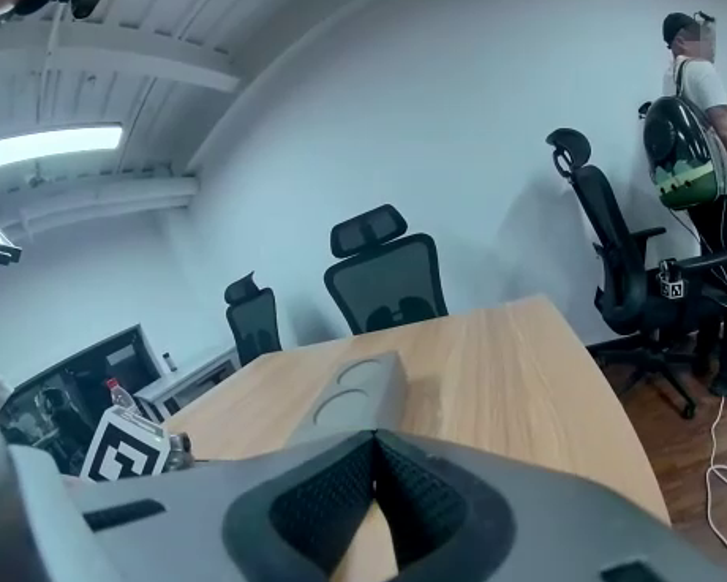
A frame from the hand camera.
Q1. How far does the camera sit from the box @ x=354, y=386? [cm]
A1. I'd estimate 33.4 cm.

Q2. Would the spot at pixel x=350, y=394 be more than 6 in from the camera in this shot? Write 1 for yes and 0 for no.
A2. 1

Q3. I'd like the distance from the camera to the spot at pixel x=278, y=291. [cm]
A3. Approximately 199.6 cm.

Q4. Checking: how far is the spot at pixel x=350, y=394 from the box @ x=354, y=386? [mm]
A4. Straight line: 17 mm.

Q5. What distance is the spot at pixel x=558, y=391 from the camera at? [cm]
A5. About 23.3 cm from the camera.

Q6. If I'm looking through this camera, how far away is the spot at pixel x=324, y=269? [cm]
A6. Roughly 174.6 cm from the viewpoint.

